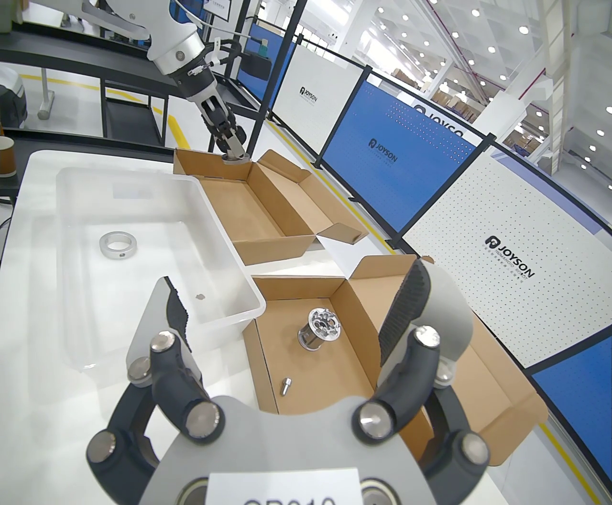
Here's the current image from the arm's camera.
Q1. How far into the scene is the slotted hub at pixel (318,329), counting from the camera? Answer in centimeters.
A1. 33.6 centimeters, roughly.

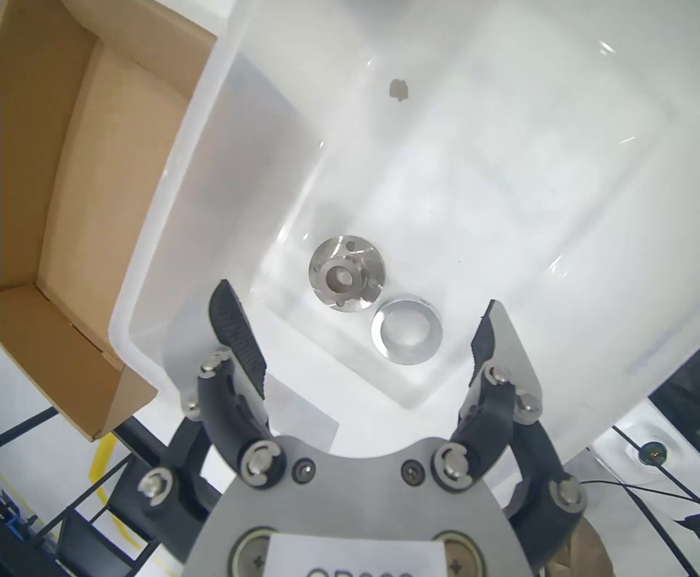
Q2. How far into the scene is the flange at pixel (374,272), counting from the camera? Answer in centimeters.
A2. 17.9 centimeters, roughly.

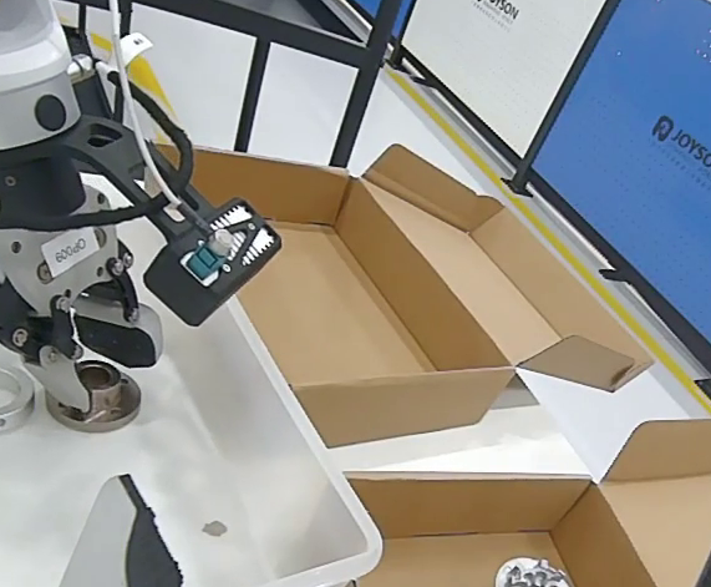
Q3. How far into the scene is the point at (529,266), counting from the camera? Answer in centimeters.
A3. 73.7 centimeters, roughly.

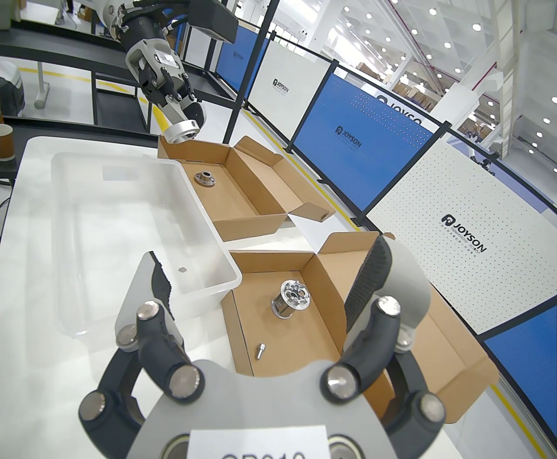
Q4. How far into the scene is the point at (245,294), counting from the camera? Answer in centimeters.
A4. 37.1 centimeters, roughly.

